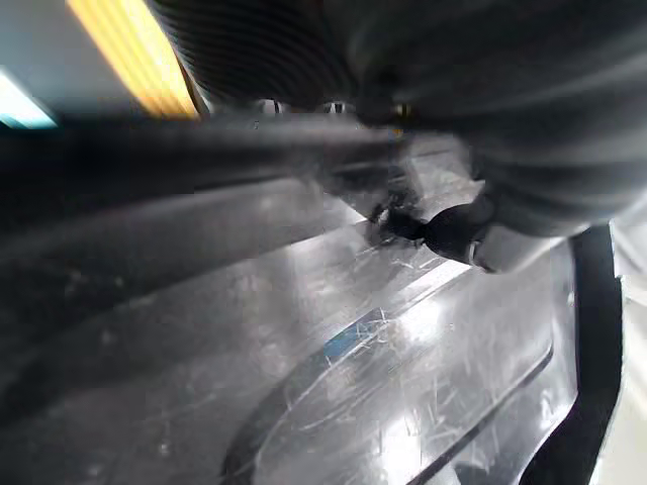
Need the closer of the spot at pixel (x=568, y=85) and the spot at pixel (x=147, y=270) to the camera.
The spot at pixel (x=568, y=85).
Estimate the distance that separates the spot at pixel (x=326, y=401) and the spot at pixel (x=136, y=363).
~4.9 cm.
Measure the straight-line distance from the spot at pixel (x=147, y=270) to the spot at pixel (x=174, y=149).
~2.6 cm.
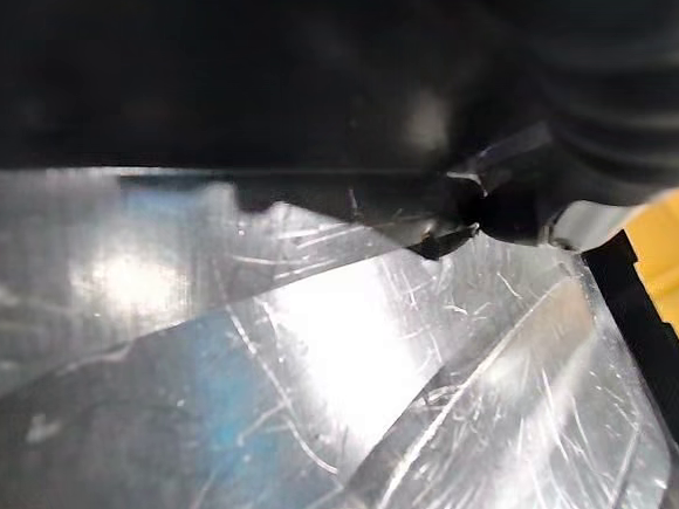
Need the closer of the spot at pixel (x=137, y=103) and the spot at pixel (x=432, y=126) to the camera.
The spot at pixel (x=137, y=103).
Estimate the distance that separates the spot at pixel (x=137, y=103) and the spot at pixel (x=2, y=398).
~5.1 cm.
Measure the straight-line distance from the spot at pixel (x=461, y=463) to the spot at pixel (x=316, y=452).
~3.8 cm.
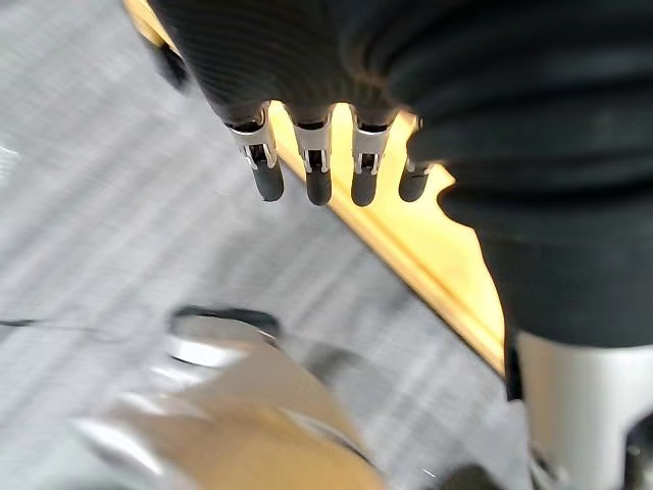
Need the closer of the spot at pixel (x=137, y=270) and the spot at pixel (x=592, y=109) to the camera.
The spot at pixel (x=592, y=109).
Estimate the distance that separates the spot at pixel (x=592, y=109) and the spot at pixel (x=213, y=202).
~53.5 cm.
Measure the straight-line distance from the spot at pixel (x=152, y=444) to the spot at pixel (x=493, y=290).
~36.9 cm.
